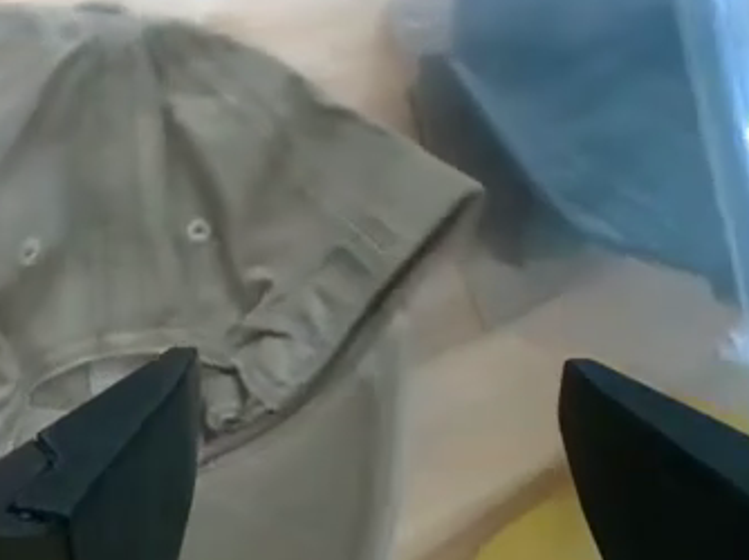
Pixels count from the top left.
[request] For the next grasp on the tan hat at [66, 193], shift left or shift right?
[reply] Left
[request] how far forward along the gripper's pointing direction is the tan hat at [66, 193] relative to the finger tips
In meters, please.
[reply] 0.125 m
